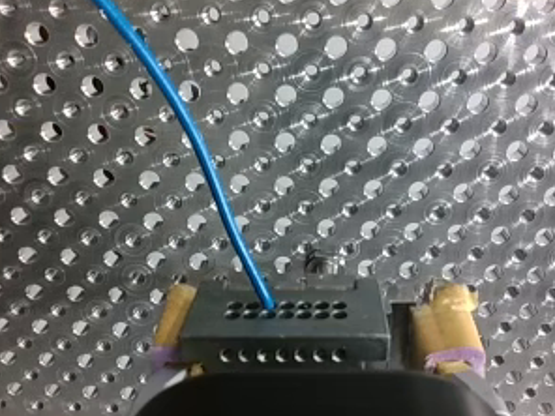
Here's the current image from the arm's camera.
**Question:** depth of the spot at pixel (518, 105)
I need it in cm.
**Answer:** 23.1

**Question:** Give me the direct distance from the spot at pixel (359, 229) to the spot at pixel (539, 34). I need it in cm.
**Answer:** 10.9

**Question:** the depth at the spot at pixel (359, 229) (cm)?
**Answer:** 25.7

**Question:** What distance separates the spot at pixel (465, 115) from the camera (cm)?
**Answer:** 23.4

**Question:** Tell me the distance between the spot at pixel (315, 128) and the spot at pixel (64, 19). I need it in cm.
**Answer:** 10.8

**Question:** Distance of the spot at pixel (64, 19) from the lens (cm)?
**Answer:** 23.1

